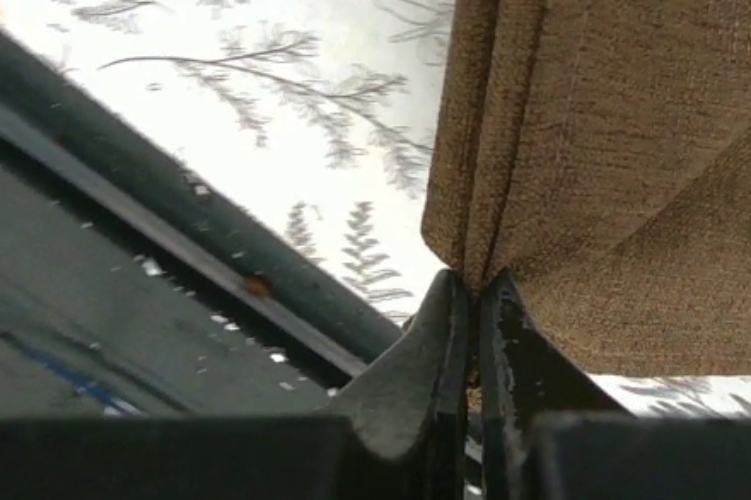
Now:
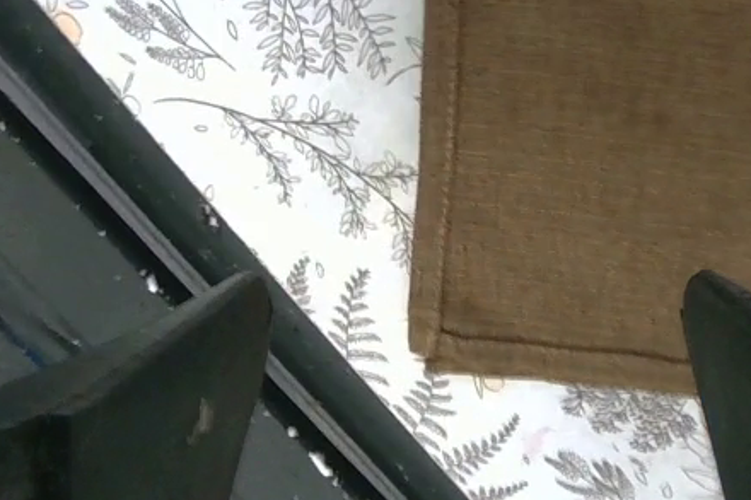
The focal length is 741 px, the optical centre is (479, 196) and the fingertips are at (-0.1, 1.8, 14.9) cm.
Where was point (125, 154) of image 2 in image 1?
[91, 137]
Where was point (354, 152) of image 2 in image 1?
[321, 74]
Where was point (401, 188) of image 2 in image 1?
[380, 102]
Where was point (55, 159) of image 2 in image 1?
[19, 158]
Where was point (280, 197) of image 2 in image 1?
[255, 141]
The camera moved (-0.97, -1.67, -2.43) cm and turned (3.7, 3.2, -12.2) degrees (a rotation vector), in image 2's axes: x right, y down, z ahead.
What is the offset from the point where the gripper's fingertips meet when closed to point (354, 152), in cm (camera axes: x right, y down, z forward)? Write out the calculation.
In image 1: (321, 74)
Lens distortion: small
Corrected for the turn = (321, 74) rotated by (-3.7, -3.2, 12.2) degrees = (304, 86)
Parallax in y = 86 - 152 = -66 px
Pixels from centre = 86 - 196 = -110 px
Depth = (focal length * move down - pixels from centre * move ahead) / parallax = (741 * (-1.67) - (-110) * (-2.43)) / (-66) = (-1237.47 - 267.3) / (-66) = -1504.77 / (-66) = 22.8 cm
Right of the camera = (x - centre x) * depth / focal length = (354 - 479) * 22.8 / 741 = -3.8 cm
Down from the camera = (y - centre y) * depth / focal length = (152 - 196) * 22.8 / 741 = -1.4 cm
From the fingertips = (right, down, depth) - fingertips = (-3.8, -1.4, 22.8) - (-0.1, 1.8, 14.9) = (-3.7, -3.2, 7.9) cm
Would closing now pinch that exact spot? no
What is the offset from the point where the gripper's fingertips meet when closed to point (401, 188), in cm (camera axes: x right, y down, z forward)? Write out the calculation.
In image 1: (380, 102)
Lens distortion: small
Corrected for the turn = (380, 102) rotated by (-3.7, -3.2, 12.2) degrees = (356, 126)
Parallax in y = 126 - 188 = -62 px
Pixels from centre = 126 - 196 = -70 px
Depth = (focal length * move down - pixels from centre * move ahead) / parallax = (741 * (-1.67) - (-70) * (-2.43)) / (-62) = (-1237.47 - 170.1) / (-62) = -1407.57 / (-62) = 22.7 cm
Right of the camera = (x - centre x) * depth / focal length = (401 - 479) * 22.7 / 741 = -2.4 cm
Down from the camera = (y - centre y) * depth / focal length = (188 - 196) * 22.7 / 741 = -0.2 cm
From the fingertips = (right, down, depth) - fingertips = (-2.4, -0.2, 22.7) - (-0.1, 1.8, 14.9) = (-2.3, -2.0, 7.8) cm
Would closing now pinch that exact spot? no
